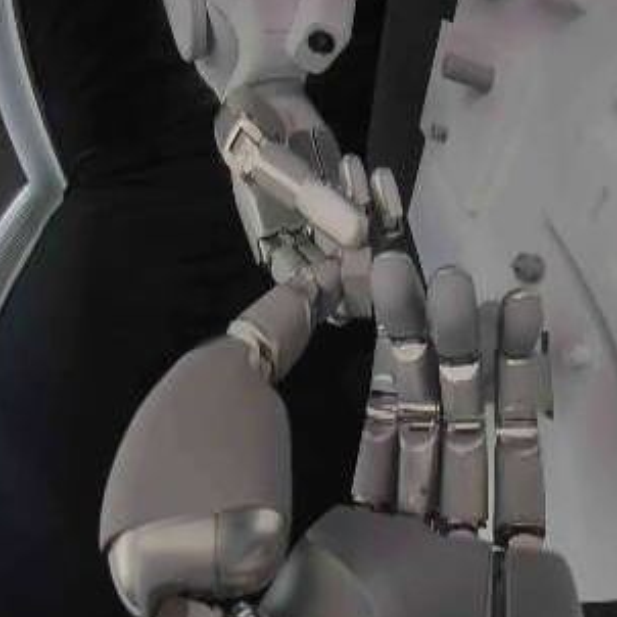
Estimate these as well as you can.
(1) Which is farther from the spot the photo was taken from, the spot at pixel column 119, row 264 or the spot at pixel column 532, row 264?
Solution: the spot at pixel column 119, row 264
(2) Which has the larger depth value, the spot at pixel column 448, row 129 or the spot at pixel column 497, row 90?
Solution: the spot at pixel column 448, row 129
(3) Do you think the spot at pixel column 121, row 266 or the spot at pixel column 548, row 231 is closer to the camera?
Solution: the spot at pixel column 548, row 231
(4) What's the distance to the spot at pixel column 450, row 256 from the camera position?
Solution: 25.1 cm
